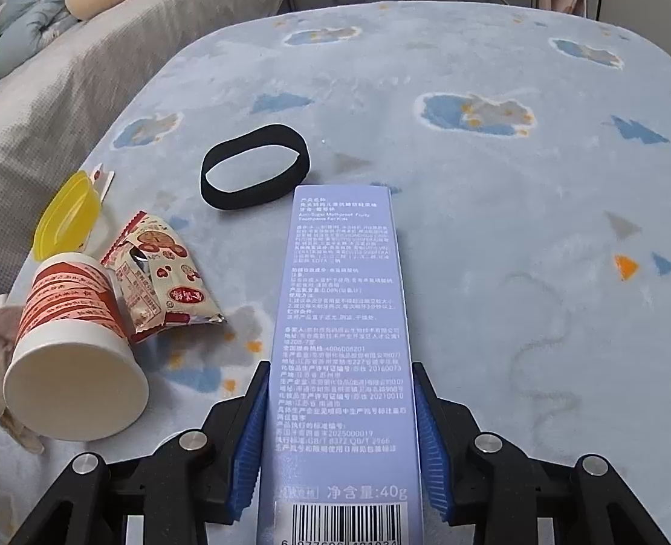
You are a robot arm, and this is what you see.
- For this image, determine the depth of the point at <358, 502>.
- 8.5 cm from the camera.
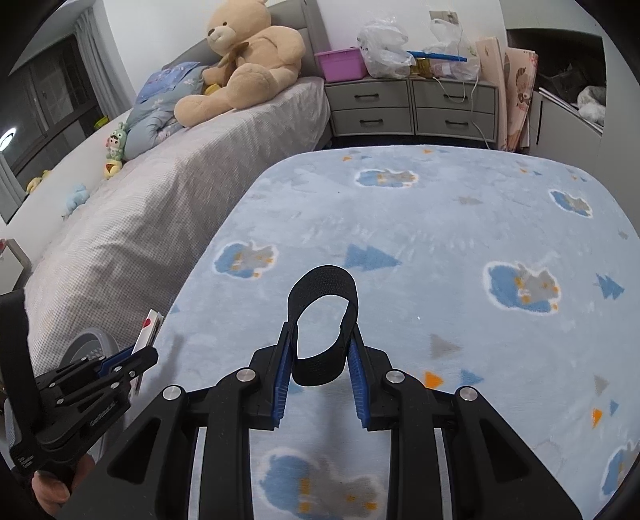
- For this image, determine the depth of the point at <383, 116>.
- 111.5 cm from the camera.
